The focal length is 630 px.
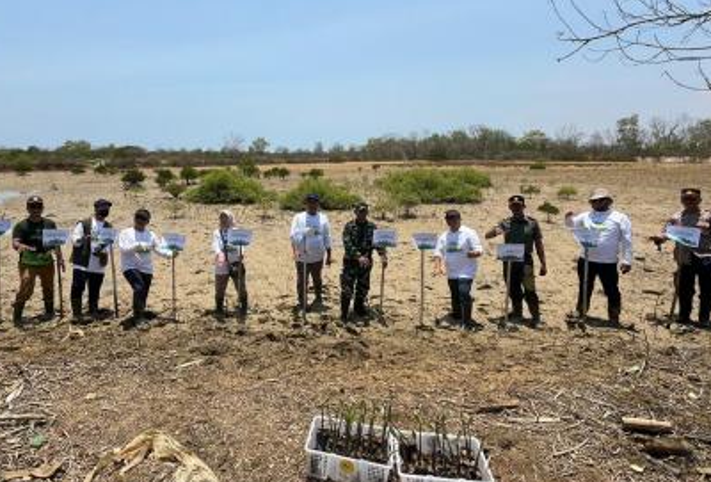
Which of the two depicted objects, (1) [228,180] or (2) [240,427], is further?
(1) [228,180]

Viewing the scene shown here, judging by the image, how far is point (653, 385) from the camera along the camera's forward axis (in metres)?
5.77

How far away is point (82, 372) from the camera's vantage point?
5576mm

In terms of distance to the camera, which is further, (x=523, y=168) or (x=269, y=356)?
(x=523, y=168)

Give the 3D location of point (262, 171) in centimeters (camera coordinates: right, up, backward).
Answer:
(-633, 467, -4185)

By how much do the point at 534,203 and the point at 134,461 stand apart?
19.9m

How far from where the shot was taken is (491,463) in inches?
168

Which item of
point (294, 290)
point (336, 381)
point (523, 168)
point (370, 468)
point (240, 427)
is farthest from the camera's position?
point (523, 168)

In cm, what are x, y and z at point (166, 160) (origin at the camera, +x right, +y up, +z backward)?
(-1888, 796, -6113)

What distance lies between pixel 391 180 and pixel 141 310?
56.6ft

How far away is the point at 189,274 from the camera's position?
429 inches

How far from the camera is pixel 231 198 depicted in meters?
21.7

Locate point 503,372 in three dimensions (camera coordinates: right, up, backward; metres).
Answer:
(1.39, -1.24, -6.03)

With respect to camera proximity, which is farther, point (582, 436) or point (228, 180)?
point (228, 180)

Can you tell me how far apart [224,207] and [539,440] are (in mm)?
17395

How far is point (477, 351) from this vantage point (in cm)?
679

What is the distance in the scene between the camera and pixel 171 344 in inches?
260

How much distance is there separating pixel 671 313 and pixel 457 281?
263cm

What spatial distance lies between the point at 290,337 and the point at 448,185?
15.9 m

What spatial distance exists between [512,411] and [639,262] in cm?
843

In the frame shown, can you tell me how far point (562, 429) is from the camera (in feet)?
15.7

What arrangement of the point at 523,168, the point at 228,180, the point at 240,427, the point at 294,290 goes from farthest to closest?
the point at 523,168, the point at 228,180, the point at 294,290, the point at 240,427

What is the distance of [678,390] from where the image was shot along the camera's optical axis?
567cm
